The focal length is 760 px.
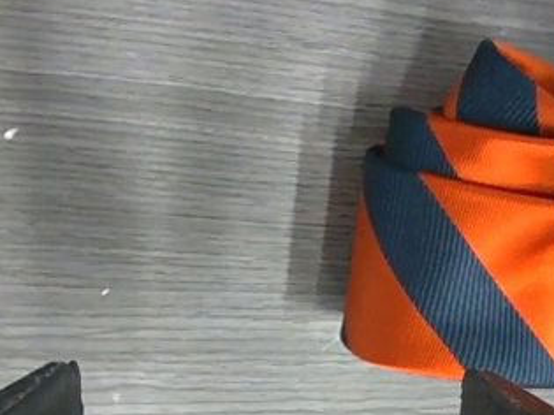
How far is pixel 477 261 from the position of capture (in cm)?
17.8

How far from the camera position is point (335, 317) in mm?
218

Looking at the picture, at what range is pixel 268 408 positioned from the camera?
0.22 meters

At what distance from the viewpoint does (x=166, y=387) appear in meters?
0.21

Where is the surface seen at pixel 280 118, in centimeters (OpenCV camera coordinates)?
(0.1, -2.3, 20.0)

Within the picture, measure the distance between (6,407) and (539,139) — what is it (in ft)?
0.41

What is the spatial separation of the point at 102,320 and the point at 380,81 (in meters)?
0.10

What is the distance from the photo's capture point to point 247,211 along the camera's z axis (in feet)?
0.67

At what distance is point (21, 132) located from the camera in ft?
0.60

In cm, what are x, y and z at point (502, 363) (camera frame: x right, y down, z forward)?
(5.5, 3.8, 18.1)

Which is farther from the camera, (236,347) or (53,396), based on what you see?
(236,347)

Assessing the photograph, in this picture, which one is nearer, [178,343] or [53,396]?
[53,396]

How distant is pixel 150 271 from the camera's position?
199 mm

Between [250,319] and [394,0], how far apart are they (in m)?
0.09

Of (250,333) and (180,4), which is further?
(250,333)

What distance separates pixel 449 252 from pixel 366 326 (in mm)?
30

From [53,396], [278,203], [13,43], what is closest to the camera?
[53,396]

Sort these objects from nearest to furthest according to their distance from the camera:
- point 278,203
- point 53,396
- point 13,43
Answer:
point 53,396 → point 13,43 → point 278,203

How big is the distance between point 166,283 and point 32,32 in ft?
0.23

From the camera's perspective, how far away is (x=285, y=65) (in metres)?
0.20

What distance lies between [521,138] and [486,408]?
0.07 m

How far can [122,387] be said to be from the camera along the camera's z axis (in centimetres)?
20.3

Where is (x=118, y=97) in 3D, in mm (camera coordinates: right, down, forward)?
(-38, -26, 187)
